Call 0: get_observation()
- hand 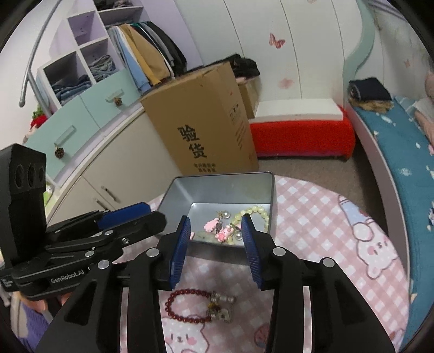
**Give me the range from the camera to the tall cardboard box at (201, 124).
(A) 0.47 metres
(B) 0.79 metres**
B

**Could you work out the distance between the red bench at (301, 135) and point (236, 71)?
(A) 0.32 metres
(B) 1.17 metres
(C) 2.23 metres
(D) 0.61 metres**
D

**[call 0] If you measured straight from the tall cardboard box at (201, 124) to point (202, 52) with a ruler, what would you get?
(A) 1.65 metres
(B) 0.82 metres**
B

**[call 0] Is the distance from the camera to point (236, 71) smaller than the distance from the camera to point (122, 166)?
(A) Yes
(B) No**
B

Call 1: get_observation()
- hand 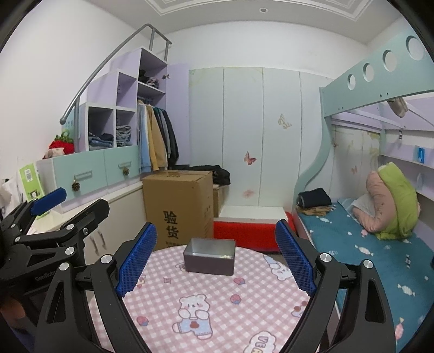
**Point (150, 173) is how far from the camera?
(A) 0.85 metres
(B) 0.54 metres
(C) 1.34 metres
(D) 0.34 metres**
C

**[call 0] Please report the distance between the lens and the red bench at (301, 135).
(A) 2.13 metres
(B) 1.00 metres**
B

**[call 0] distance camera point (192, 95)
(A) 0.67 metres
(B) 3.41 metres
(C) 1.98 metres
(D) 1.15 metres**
A

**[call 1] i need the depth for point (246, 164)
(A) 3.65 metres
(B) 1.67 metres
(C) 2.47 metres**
B

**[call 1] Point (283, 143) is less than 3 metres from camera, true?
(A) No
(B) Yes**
B

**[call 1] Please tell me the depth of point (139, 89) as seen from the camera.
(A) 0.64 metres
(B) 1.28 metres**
B

